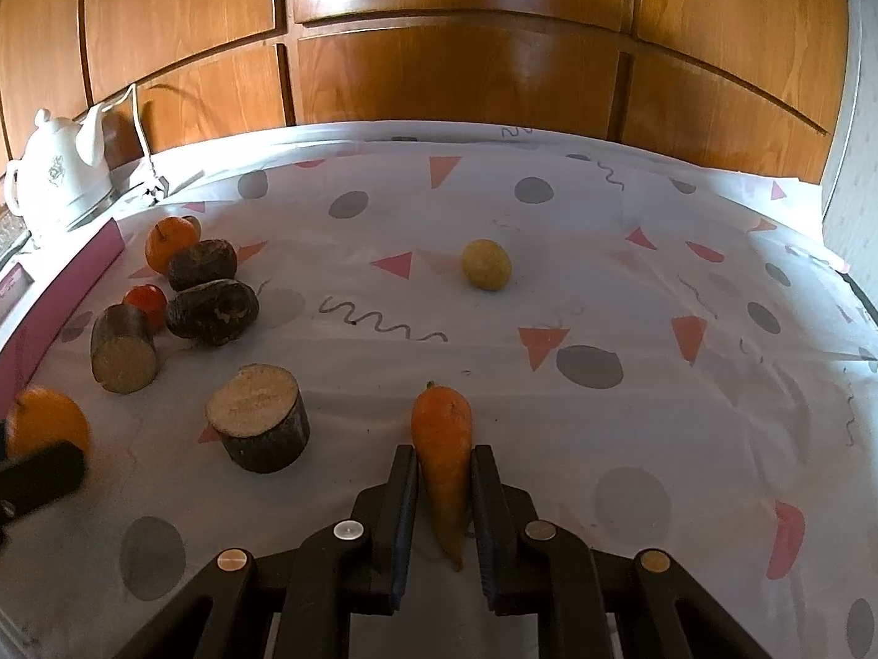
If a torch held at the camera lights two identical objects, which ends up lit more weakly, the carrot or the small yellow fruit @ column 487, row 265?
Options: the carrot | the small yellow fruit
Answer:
the small yellow fruit
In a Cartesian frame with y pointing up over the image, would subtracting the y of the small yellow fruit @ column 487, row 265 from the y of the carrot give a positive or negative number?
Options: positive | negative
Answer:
negative
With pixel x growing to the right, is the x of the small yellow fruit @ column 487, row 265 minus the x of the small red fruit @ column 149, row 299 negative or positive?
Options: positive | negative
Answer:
positive
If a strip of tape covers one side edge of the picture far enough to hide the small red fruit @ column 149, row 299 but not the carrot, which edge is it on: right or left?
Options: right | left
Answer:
left
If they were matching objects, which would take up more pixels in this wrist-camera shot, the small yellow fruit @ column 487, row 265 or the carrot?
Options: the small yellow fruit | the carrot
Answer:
the carrot
